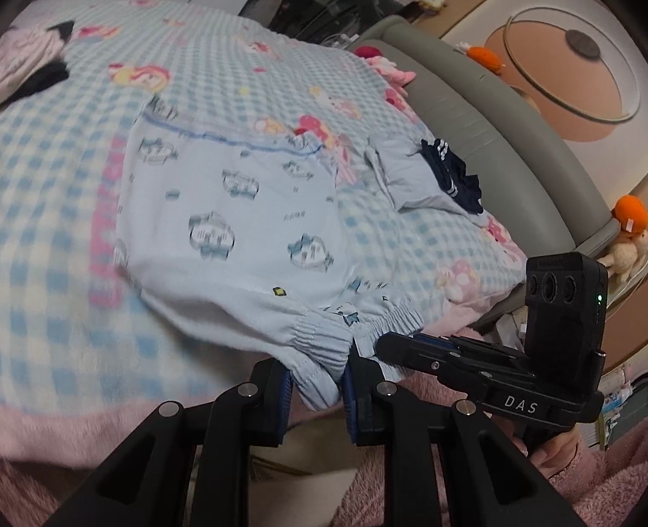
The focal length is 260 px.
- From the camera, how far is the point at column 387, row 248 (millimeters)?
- The depth is 328 mm.
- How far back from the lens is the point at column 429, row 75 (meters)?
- 0.896 m, roughly.
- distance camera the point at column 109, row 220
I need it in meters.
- I'd estimate 0.141 m.
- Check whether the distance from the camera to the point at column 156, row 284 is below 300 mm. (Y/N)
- Y.
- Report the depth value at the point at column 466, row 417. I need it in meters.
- That's 0.062 m.
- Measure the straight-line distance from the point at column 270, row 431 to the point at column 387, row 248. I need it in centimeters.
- 28.9 cm
